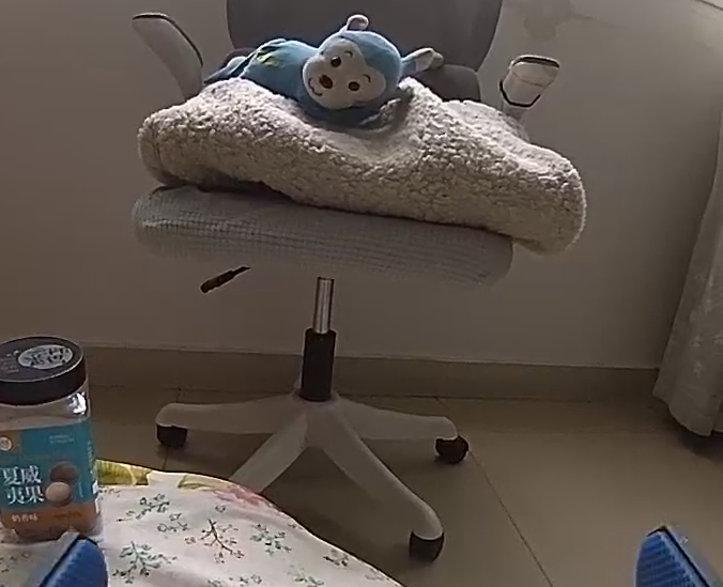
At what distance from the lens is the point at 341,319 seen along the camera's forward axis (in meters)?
1.471

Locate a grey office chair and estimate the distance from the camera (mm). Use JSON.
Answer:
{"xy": [322, 224], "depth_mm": 761}

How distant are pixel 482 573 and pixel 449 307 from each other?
69.9 cm

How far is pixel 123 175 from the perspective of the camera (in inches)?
51.07

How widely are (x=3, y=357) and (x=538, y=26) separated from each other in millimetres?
1285

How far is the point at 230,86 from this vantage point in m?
0.827

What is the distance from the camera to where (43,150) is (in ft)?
4.085

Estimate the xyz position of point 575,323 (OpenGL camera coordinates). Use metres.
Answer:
(0.526, -0.068, -1.563)

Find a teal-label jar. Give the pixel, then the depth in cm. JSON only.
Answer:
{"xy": [41, 439], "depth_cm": 47.4}

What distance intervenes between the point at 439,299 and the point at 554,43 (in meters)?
0.650

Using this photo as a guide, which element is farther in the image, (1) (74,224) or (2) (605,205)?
(2) (605,205)

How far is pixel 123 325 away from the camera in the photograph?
1384mm

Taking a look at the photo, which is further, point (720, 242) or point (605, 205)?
point (605, 205)

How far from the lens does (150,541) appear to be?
1.706ft

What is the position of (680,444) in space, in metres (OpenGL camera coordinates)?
(0.756, -0.344, -1.401)

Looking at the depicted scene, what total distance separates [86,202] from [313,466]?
2.362 feet

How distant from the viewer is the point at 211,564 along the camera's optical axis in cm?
50.8

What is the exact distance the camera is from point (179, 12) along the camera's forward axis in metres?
1.228
